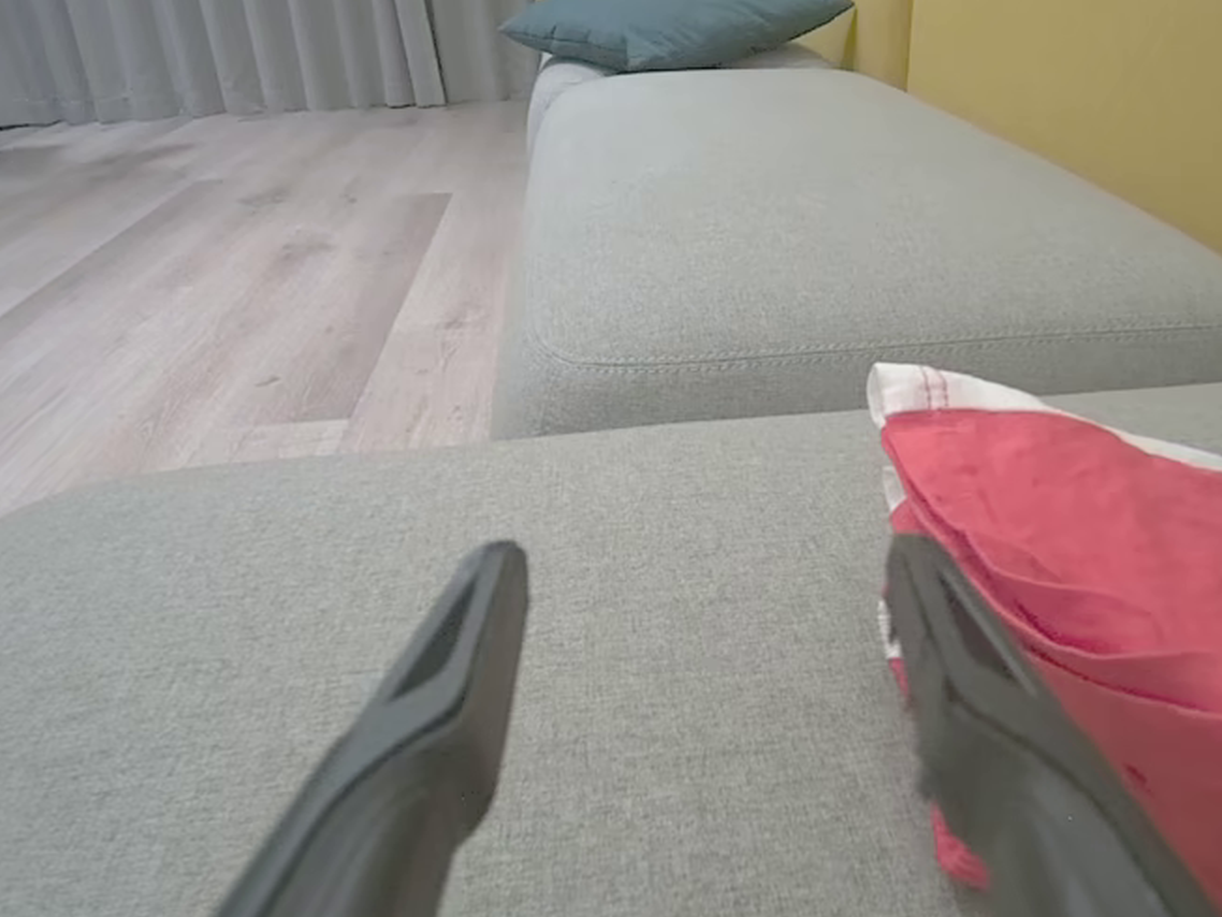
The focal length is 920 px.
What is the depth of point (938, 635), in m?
0.09
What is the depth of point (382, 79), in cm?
334.3
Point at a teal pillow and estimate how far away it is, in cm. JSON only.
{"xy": [665, 19], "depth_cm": 150.7}
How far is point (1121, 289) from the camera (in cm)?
61.6
